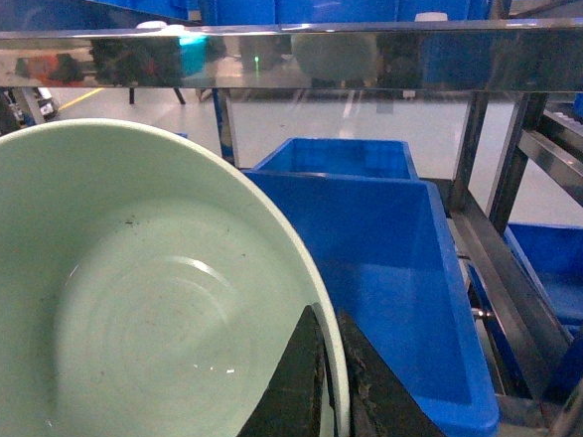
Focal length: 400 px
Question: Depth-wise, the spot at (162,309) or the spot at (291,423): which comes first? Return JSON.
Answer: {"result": "spot at (291,423)"}

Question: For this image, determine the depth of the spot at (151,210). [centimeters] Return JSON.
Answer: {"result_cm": 11.8}

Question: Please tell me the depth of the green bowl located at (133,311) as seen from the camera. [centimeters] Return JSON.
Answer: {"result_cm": 12.2}

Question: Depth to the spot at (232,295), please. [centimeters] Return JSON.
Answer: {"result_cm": 11.7}

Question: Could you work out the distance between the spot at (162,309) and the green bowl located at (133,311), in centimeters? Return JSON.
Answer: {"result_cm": 1.0}

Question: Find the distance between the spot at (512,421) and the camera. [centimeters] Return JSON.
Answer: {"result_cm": 46.9}

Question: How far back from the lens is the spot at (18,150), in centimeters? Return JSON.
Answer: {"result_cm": 9.0}

